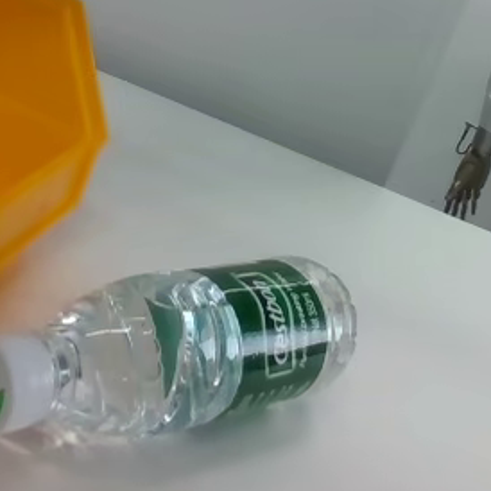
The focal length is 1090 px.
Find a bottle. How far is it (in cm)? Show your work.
Pixel: (158, 352)
Edges: (141, 276), (174, 431)
Apparent span = √((174 − 141)² + (431 − 276)²) = 158 px
Actual span ≈ 5.7 cm
Distance = focal length × actual span / apparent span = 1090 × 5.7 / 158 = 39.3 cm
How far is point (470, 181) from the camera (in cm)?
254.5
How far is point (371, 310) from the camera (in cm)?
60.6
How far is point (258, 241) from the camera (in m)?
0.64
